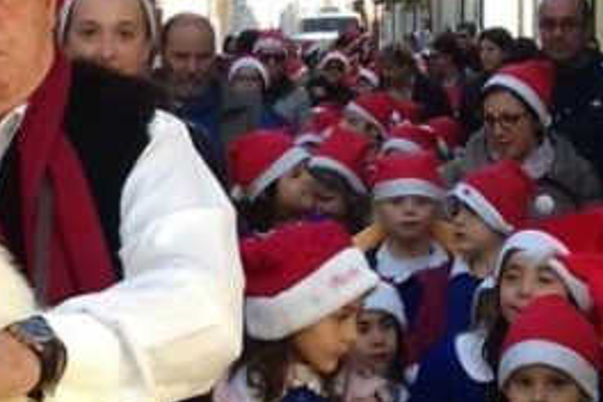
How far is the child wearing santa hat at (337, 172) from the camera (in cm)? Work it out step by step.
Edge pixels: (343, 124), (337, 221)
Real span: about 34.0 cm
Span in the image = sqrt((343 - 337)^2 + (221 - 124)^2) = 97 px
Focal length: about 2580 px
Depth = focal length * real span / span in the image = 2580 * 34.0 / 97 = 904.3 cm
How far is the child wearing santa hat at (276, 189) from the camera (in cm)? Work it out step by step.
Edge pixels: (264, 128), (264, 232)
Real span: about 33.5 cm
Span in the image = 232 - 128 = 104 px
Depth = focal length * real span / span in the image = 2580 * 33.5 / 104 = 831.1 cm
